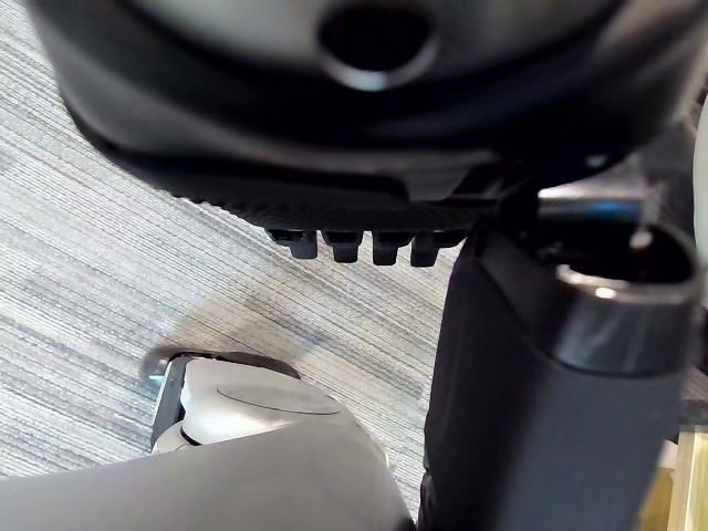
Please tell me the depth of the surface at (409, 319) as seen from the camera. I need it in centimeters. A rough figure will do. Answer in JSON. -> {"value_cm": 51}
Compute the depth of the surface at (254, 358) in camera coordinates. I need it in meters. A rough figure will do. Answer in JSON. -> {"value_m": 0.43}
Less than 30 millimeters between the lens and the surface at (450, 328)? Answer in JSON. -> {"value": false}
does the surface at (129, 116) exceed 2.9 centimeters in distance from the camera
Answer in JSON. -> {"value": true}
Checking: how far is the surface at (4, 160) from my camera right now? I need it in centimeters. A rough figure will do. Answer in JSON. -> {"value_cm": 38}
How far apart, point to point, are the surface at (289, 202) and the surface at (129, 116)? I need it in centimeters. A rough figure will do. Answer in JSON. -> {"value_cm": 3}
